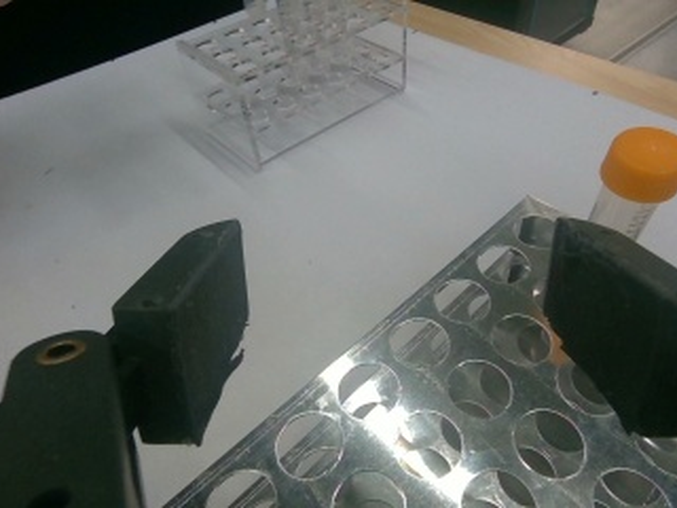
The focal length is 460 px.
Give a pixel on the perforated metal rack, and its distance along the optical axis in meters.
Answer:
[424, 407], 0.134 meters

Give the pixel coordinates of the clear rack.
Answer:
(297,73)

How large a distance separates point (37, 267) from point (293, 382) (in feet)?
0.614

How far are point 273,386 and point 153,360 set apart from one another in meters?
0.159

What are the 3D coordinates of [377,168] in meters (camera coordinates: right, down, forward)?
(0.029, -0.061, 0.330)

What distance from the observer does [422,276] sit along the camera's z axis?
0.260 metres

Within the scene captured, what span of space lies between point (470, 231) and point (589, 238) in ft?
0.636

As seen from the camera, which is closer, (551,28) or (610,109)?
(610,109)

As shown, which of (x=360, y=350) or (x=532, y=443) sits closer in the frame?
(x=532, y=443)

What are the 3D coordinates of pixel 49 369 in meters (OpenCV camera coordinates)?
(-0.039, 0.016, 0.065)

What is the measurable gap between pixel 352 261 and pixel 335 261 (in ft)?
0.033

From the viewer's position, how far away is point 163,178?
344 millimetres

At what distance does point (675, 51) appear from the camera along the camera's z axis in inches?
69.86

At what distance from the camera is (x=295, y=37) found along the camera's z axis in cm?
33.1

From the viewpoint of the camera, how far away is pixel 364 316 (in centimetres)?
24.6

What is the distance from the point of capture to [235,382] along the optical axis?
0.749 feet

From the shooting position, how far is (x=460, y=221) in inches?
11.27

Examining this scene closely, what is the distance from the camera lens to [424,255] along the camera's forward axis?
0.271 m

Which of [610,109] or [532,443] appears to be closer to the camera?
[532,443]
